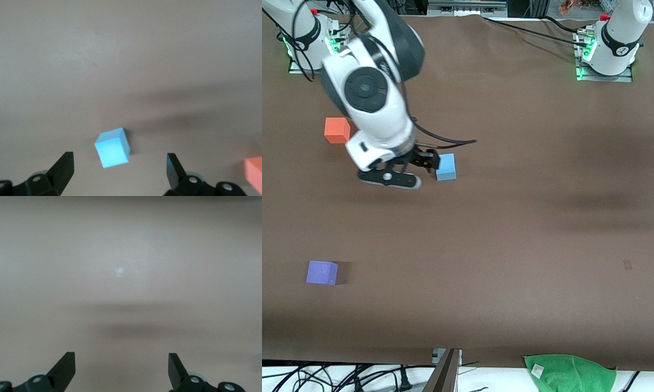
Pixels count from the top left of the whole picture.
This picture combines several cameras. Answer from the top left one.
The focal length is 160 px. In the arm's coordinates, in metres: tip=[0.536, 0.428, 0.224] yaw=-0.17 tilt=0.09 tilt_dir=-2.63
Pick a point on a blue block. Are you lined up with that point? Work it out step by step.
Blue block: pixel (112, 147)
Spot straight below the gripper: (132, 107)
Gap right in the image ≈ -0.042 m
Gap up in the image ≈ -0.076 m
Image right, in the arm's axes = (cos(yaw), sin(yaw)) = (cos(-0.17), sin(-0.17)) = (0.986, -0.169)
Image up, in the arm's axes = (-sin(yaw), cos(yaw)) = (0.169, 0.986)
Move = gap right · image right + gap up · image up = -0.042 · (0.986, -0.169) + (-0.076) · (0.169, 0.986) = (-0.054, -0.068) m
New position = tip + move = (0.536, 0.428) + (-0.054, -0.068) = (0.482, 0.360) m
Distance to move = √((-0.054)² + (-0.068)²) = 0.087 m
Lined up (within 0.02 m)? 0.087 ≥ 0.02, so no
